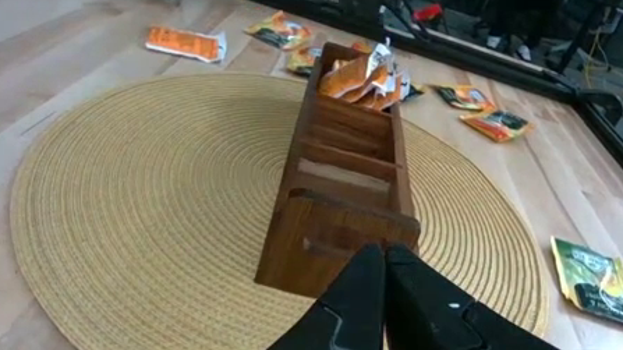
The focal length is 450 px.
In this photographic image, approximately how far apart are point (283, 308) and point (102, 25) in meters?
0.382

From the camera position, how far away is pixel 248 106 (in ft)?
1.371

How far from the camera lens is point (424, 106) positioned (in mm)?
530

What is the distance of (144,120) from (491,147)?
0.351 meters

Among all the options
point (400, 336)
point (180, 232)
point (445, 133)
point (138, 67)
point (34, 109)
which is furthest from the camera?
point (445, 133)

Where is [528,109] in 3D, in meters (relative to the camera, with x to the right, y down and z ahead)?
(0.313, -0.095, 0.630)

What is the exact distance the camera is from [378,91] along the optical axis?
36.1cm

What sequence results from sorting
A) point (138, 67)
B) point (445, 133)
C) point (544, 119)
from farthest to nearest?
point (544, 119), point (445, 133), point (138, 67)

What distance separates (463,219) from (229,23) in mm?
401

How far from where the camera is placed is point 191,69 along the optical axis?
0.454 m

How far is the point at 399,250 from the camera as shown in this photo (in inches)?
3.92

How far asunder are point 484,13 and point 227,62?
4311 millimetres

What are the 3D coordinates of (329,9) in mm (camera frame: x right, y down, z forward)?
(29, -254, 701)

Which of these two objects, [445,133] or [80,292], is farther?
[445,133]

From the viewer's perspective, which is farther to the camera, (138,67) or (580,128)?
(580,128)

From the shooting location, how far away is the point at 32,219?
0.253 meters

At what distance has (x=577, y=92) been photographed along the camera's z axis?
69.4cm

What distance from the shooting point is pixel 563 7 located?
12.854ft

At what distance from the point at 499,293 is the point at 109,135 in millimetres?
291

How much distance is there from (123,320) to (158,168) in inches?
4.86

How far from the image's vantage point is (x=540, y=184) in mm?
444

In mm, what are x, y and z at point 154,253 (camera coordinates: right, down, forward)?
(-86, 43, 253)

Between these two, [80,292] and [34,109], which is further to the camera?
[34,109]
